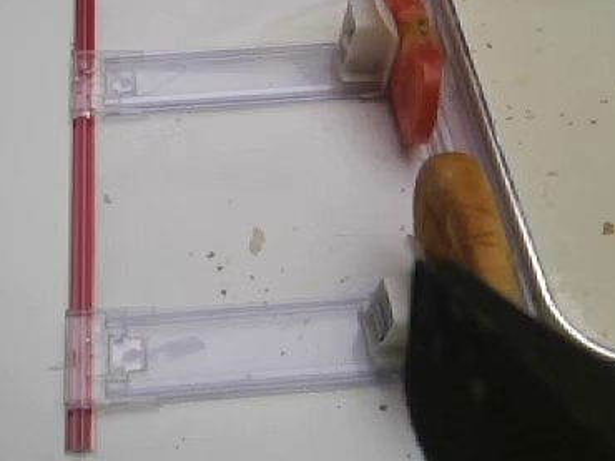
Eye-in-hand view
Measured sideways from the fingers, the position of the red strip is 4 centimeters left.
To reach the tray seen at x=572, y=35, the hand has to go right.
Looking down the gripper's axis, the fingertips are behind the red strip by 19 centimeters.
